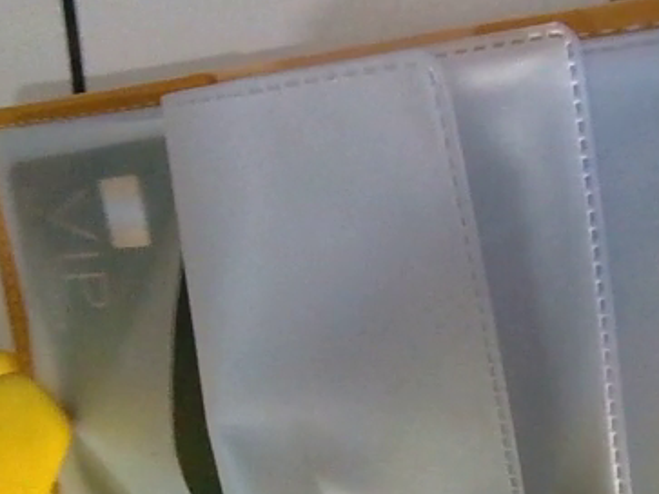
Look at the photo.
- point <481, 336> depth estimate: 90 mm.
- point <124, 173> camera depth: 128 mm.
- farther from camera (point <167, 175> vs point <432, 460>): Point <167, 175>.
